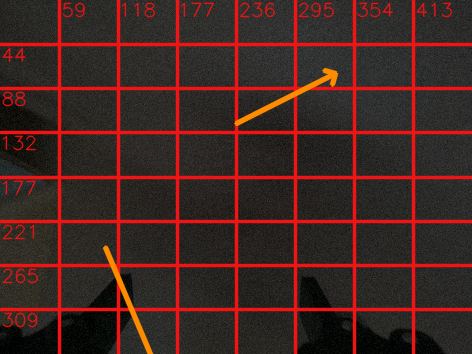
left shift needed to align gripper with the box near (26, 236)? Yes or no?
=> yes
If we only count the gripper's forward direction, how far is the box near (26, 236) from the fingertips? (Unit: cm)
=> roughly 19.0 centimetres
